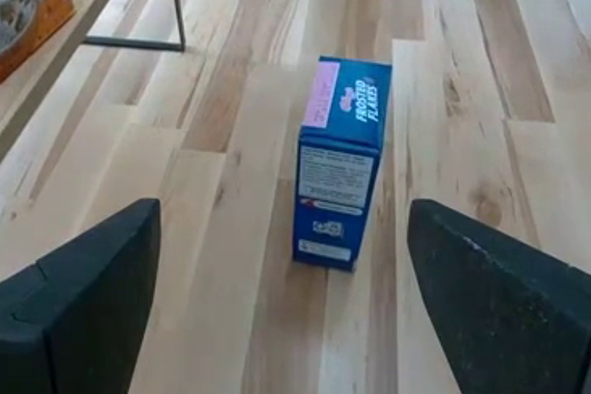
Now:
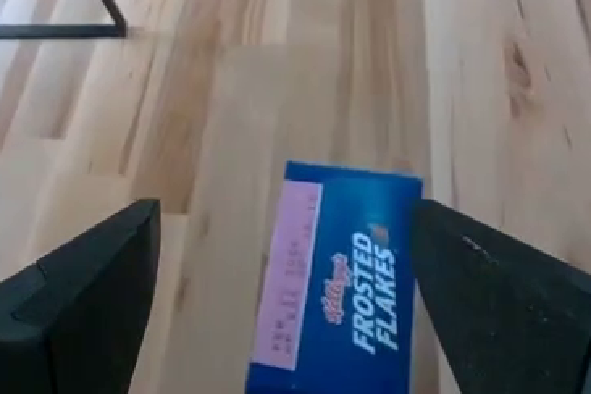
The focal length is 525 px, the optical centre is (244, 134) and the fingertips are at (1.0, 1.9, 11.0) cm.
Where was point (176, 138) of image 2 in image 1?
[219, 110]
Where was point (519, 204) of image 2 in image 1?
[450, 162]
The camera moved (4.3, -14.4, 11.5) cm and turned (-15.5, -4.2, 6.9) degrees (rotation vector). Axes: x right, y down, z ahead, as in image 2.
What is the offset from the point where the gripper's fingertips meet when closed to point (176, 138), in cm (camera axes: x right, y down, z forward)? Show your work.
In image 1: (219, 110)
Lens distortion: small
Without the rotation = (219, 110) rotated by (15.5, 4.2, -6.9) degrees = (246, -36)
Shift in y = -36 - 138 = -174 px
Pixels from centre = -36 - 134 = -170 px
Depth = (focal length * move down - pixels from centre * move ahead) / shift = (525 * (-14.4) - (-170) * 11.5) / (-174) = (-7560 - (-1955)) / (-174) = -5605 / (-174) = 32.2 cm
Right of the camera = (x - centre x) * depth / focal length = (176 - 244) * 32.2 / 525 = -4.2 cm
Down from the camera = (y - centre y) * depth / focal length = (138 - 134) * 32.2 / 525 = 0.2 cm
Offset = (right, down, depth) - fingertips = (-4.2, 0.2, 32.2) - (1.0, 1.9, 11.0) = (-5.2, -1.7, 21.2) cm
Between the fingers? no
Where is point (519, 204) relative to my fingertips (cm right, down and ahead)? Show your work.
In image 1: (450, 162)
Lens distortion: small
Without the rotation = (450, 162) rotated by (15.5, 4.2, -6.9) degrees = (496, -12)
Shift in y = -12 - 204 = -216 px
Pixels from centre = -12 - 134 = -146 px
Depth = (focal length * move down - pixels from centre * move ahead) / shift = (525 * (-14.4) - (-146) * 11.5) / (-216) = (-7560 - (-1679)) / (-216) = -5881 / (-216) = 27.2 cm
Right of the camera ≈ 14.4 cm
Down from the camera ≈ 3.7 cm
Offset = (right, down, depth) - fingertips = (14.4, 3.7, 27.2) - (1.0, 1.9, 11.0) = (13.4, 1.8, 16.2) cm
Between the fingers? no
